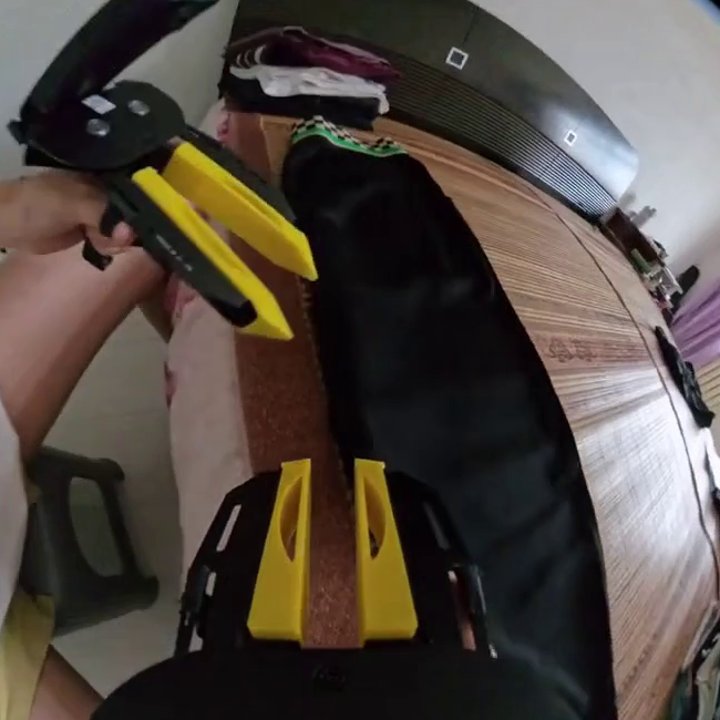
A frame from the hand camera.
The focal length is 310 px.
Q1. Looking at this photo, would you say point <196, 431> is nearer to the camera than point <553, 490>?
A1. yes

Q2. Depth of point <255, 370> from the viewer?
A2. The depth is 0.276 meters.

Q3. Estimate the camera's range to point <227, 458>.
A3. Somewhere near 0.234 meters.

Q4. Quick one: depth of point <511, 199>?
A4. I'd say 0.863 meters.

